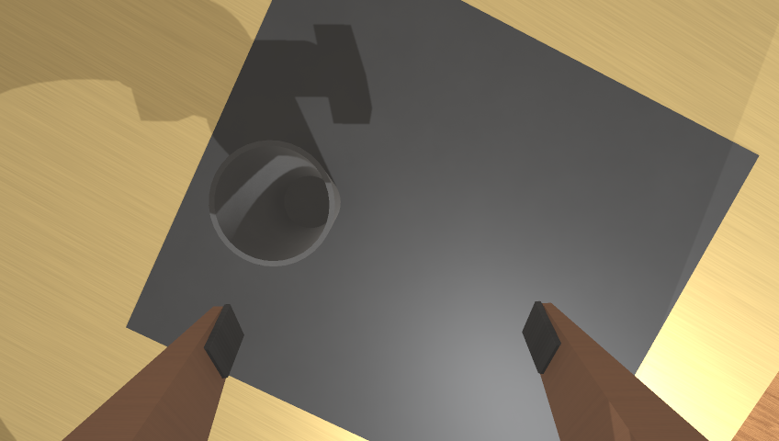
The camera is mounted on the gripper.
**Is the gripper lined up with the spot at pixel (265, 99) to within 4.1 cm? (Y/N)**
N

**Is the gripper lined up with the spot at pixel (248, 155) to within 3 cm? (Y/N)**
N

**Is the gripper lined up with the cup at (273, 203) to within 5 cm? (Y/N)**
N

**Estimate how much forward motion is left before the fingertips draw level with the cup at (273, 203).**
Estimated 13.2 cm.

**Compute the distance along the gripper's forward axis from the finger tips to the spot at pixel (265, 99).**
19.5 cm from the fingertips.

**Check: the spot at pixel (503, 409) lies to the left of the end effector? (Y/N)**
N

